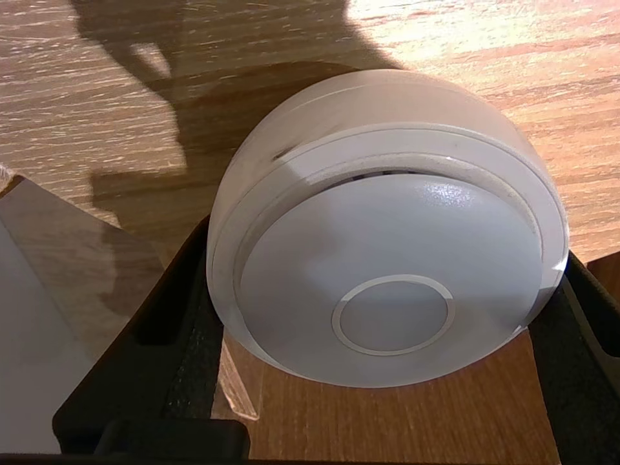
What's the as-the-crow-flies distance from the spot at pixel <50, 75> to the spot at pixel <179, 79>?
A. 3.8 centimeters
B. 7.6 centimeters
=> A
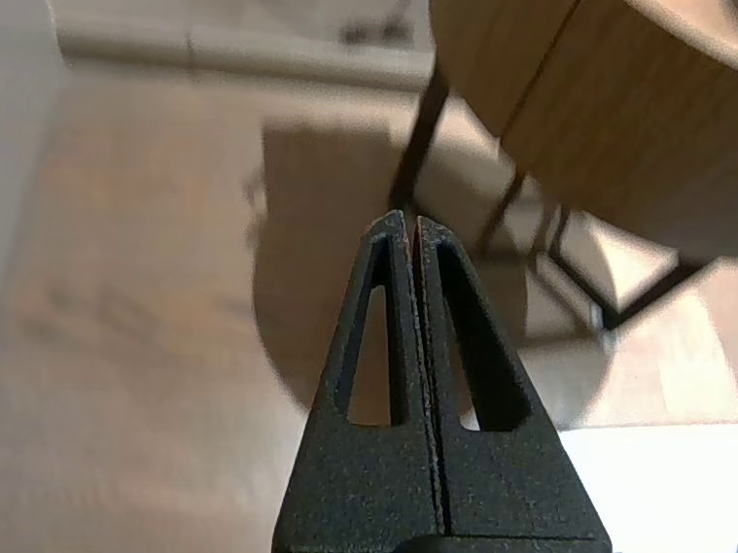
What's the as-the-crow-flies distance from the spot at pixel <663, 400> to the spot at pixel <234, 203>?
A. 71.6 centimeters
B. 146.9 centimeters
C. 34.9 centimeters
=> A
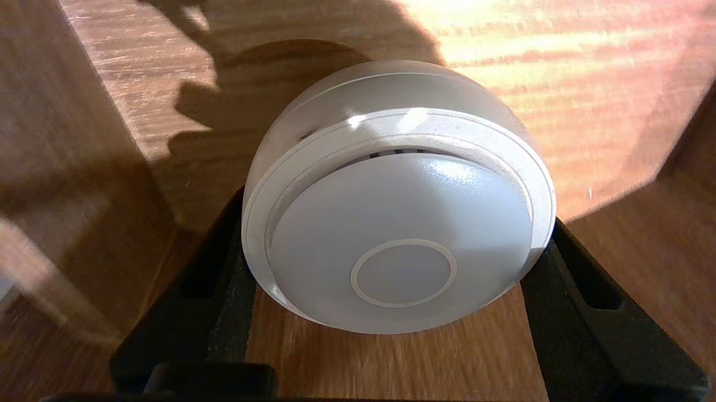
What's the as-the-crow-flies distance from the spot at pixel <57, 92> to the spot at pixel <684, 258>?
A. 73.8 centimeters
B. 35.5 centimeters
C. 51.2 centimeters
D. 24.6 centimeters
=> D
